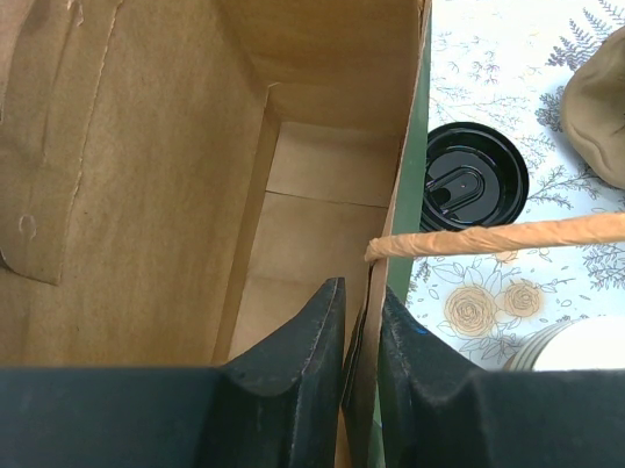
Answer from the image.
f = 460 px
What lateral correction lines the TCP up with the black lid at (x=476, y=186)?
Right by 8.8 centimetres.
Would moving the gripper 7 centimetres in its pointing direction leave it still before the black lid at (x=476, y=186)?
Yep.
